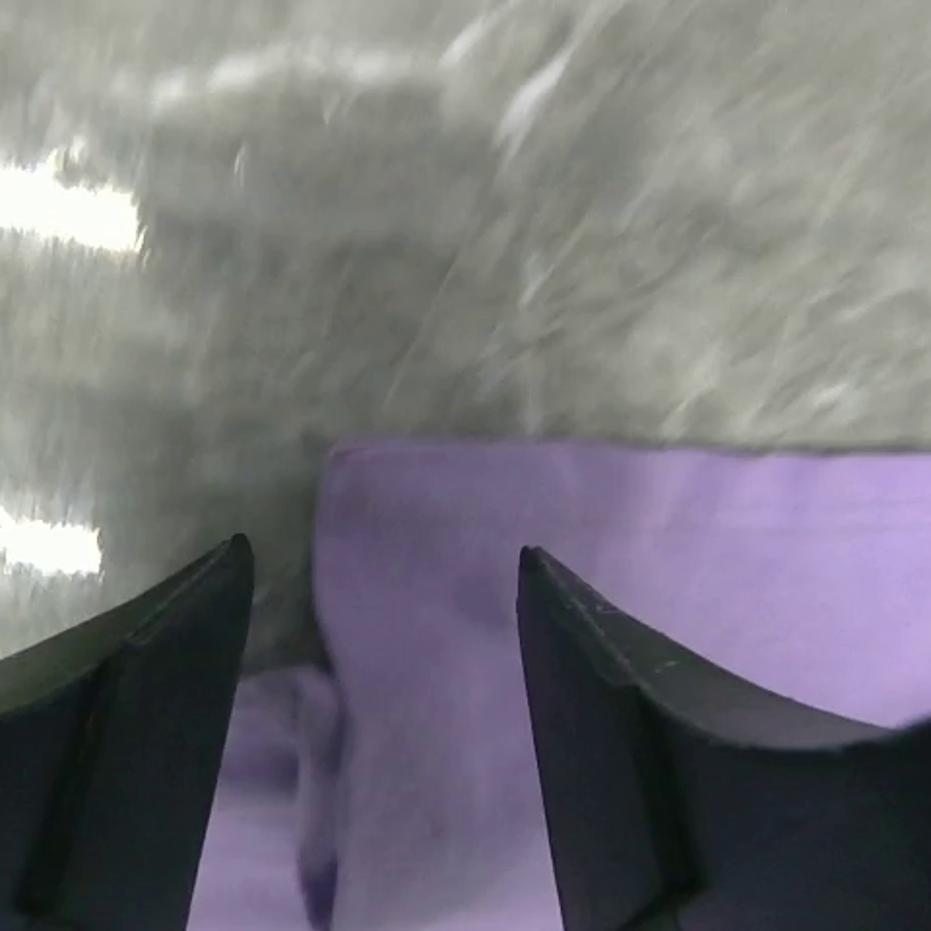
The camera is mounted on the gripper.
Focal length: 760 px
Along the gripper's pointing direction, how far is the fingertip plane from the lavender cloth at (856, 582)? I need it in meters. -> Something like 0.022 m.
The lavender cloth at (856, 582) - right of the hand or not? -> Yes.
